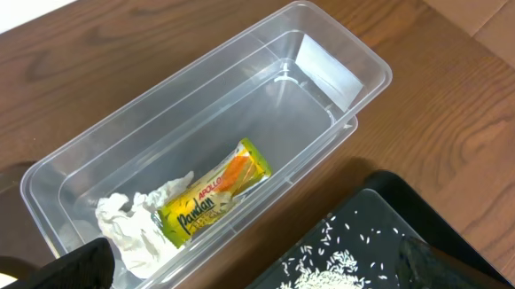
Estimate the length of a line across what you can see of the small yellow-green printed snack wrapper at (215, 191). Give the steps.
True size ≈ 13.1 cm
Edge pixels: (164, 234), (259, 155)
Size in pixels = √((259 − 164)² + (234 − 155)²) = 124 px
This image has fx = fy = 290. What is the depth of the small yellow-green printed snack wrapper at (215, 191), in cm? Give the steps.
Depth = focal length × true size ÷ size in pixels = 290 × 13.1 ÷ 124 = 30.6 cm
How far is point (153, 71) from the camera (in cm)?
38.8
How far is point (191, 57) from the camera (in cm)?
39.9
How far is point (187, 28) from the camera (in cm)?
41.9
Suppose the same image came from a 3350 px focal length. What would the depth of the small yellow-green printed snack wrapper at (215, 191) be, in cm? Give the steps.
Depth = focal length × true size ÷ size in pixels = 3350 × 13.1 ÷ 124 = 353.9 cm
